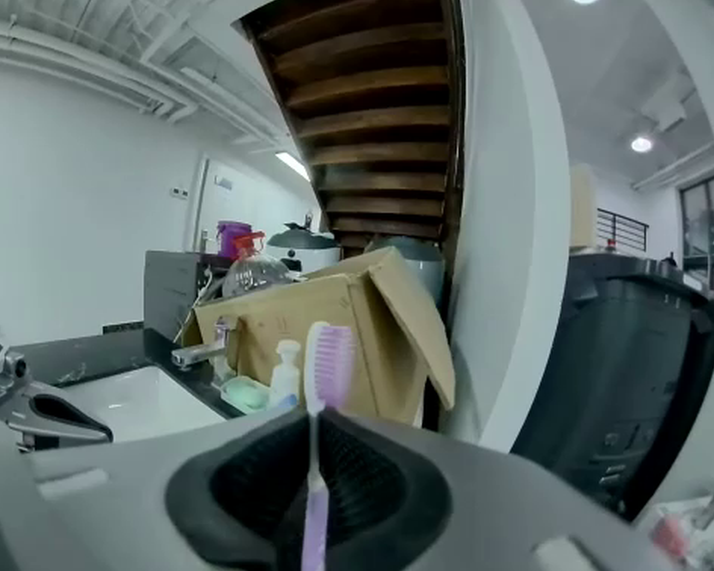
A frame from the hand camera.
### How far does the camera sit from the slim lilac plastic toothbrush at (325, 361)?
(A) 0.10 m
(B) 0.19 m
A

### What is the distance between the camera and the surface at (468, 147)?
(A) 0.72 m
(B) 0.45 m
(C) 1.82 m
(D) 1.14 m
C

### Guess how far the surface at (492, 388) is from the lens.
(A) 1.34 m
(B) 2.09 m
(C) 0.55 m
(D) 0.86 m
C

